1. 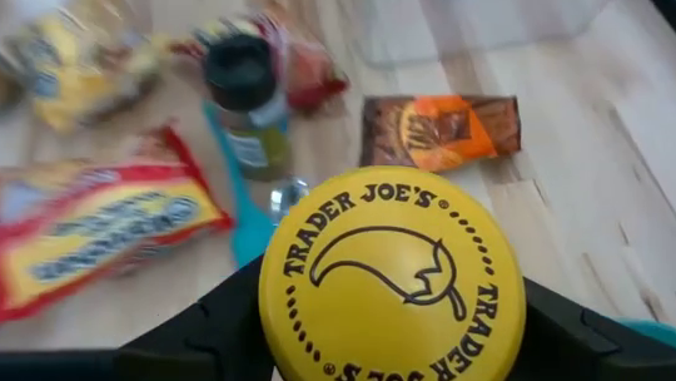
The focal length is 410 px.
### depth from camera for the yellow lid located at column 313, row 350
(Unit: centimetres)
That's 6.9 cm.

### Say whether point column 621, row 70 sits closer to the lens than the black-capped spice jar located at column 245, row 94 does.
Nope.

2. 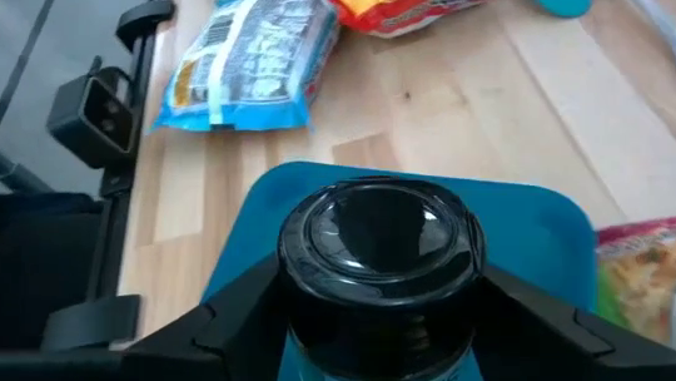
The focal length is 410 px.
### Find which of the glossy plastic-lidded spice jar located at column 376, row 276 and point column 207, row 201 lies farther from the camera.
Point column 207, row 201 is further.

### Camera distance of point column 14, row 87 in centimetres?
205.3 cm, roughly.

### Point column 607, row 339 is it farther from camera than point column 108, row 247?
Nope.

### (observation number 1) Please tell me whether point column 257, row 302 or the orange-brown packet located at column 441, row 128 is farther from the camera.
The orange-brown packet located at column 441, row 128 is more distant.

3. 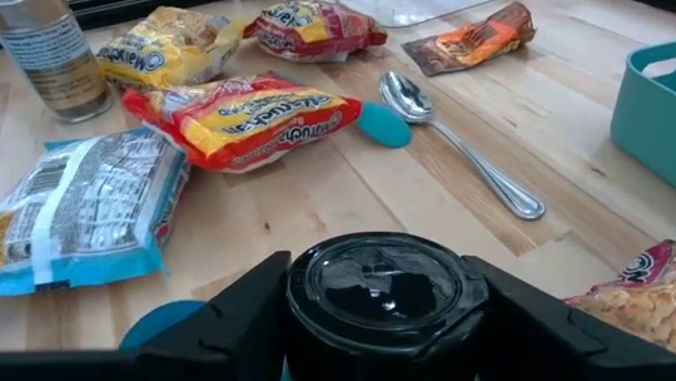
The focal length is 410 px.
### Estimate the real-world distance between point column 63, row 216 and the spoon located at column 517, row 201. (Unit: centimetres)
27.6 cm or so.

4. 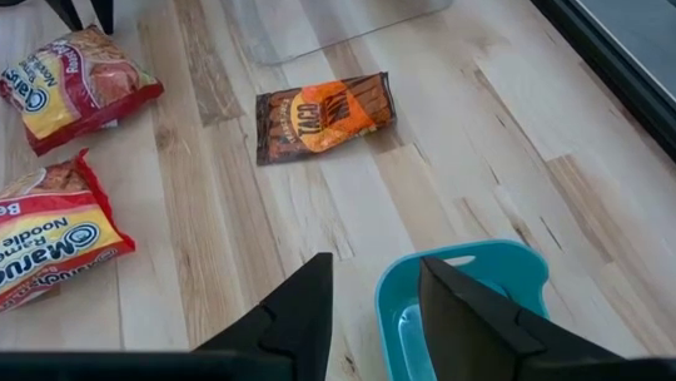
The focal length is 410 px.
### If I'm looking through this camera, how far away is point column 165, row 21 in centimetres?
Roughly 44.6 cm.

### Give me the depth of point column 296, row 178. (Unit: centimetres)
Estimated at 34.1 cm.

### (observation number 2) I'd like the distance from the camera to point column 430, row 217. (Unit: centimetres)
That's 8.8 cm.

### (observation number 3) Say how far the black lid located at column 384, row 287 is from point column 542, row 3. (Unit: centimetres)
Around 56.3 cm.

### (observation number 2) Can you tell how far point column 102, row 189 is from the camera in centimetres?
28.5 cm, roughly.

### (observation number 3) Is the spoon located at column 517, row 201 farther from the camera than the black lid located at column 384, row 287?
Yep.

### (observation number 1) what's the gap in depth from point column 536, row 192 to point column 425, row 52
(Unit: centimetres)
Approximately 7.2 cm.

